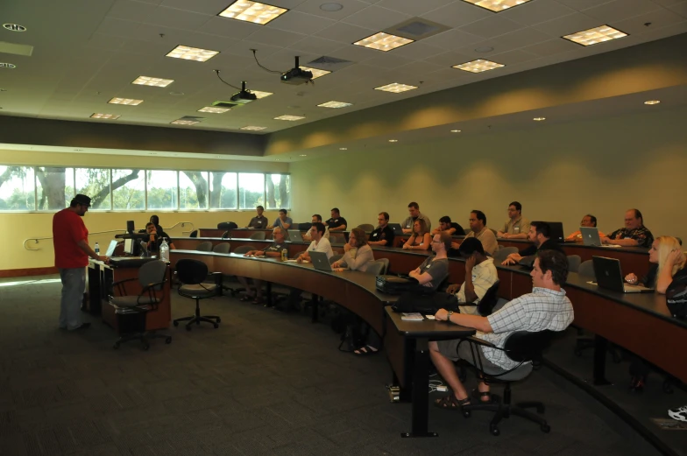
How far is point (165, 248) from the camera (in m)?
7.32
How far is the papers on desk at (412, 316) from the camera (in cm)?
375.0
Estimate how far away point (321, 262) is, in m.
6.61
